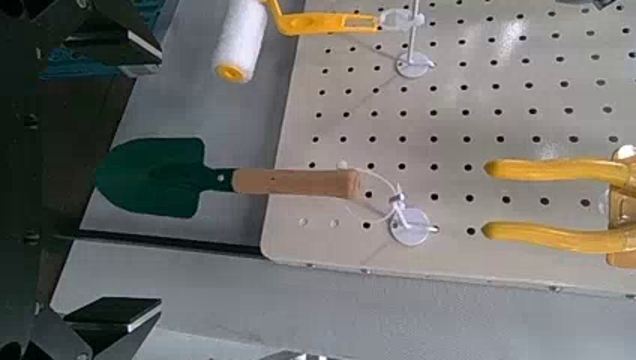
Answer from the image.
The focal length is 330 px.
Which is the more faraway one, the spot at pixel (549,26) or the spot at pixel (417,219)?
spot at pixel (549,26)
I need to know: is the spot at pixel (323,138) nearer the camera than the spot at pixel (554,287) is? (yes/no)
no
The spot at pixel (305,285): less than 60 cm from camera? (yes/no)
yes
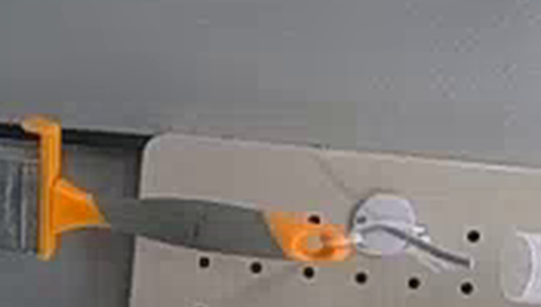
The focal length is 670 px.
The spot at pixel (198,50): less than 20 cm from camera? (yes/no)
no
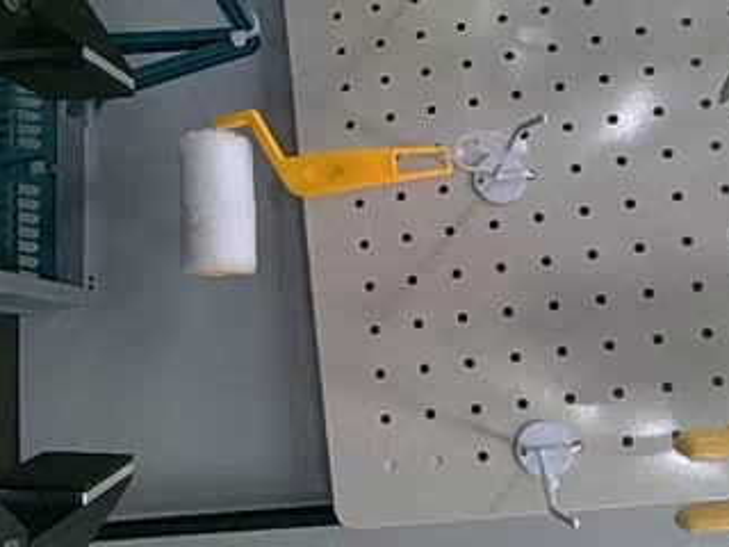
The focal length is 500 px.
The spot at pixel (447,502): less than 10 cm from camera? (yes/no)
no
